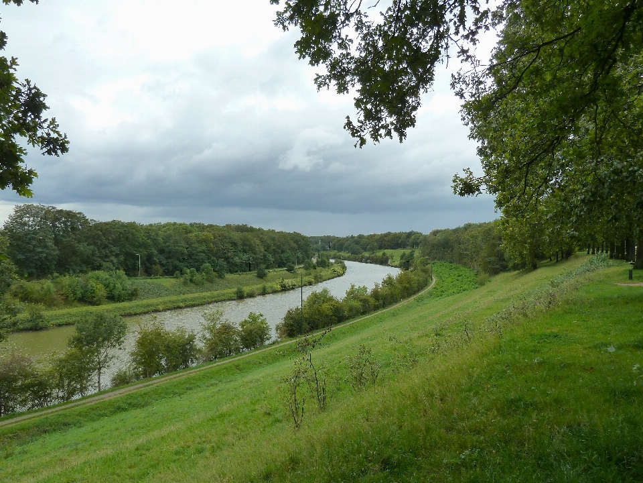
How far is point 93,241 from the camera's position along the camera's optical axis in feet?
241

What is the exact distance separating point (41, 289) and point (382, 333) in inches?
1957

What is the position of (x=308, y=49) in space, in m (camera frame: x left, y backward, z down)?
(0.18, -4.83, -2.60)

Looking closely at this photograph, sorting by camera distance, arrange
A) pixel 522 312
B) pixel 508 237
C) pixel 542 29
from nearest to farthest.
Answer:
1. pixel 542 29
2. pixel 508 237
3. pixel 522 312

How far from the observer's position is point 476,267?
73.0 meters

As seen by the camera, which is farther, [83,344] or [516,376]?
[83,344]

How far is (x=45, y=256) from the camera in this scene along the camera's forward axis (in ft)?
196

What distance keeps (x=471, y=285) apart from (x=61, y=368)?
52239 millimetres

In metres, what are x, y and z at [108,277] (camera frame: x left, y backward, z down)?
(35.97, -60.38, 6.06)

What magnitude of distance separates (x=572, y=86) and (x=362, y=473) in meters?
5.28

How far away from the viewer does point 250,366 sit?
91.2 feet

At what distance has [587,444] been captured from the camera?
378 centimetres

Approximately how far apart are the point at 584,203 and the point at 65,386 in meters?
29.8

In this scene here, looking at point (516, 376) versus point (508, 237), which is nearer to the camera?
point (516, 376)

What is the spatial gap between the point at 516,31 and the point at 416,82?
11.0 feet

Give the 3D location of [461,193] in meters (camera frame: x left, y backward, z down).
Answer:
(-3.04, -7.78, -1.04)

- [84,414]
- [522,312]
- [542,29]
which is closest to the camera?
[542,29]

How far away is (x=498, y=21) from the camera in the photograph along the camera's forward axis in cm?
534

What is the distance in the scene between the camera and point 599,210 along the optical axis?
8.66m

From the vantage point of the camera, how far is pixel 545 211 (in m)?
9.59

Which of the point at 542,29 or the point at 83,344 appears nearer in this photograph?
the point at 542,29

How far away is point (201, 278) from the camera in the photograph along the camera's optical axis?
7600 cm

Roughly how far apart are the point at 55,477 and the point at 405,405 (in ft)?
31.7
